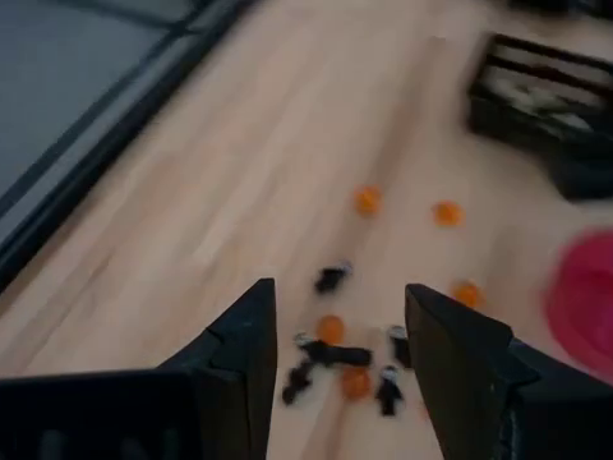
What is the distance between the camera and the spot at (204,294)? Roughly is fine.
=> 361 mm
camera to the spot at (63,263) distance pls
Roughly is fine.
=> 385 mm
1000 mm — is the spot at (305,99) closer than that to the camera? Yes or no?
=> Yes
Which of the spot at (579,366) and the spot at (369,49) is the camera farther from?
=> The spot at (369,49)
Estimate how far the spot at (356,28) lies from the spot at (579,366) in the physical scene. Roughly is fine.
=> 472 mm
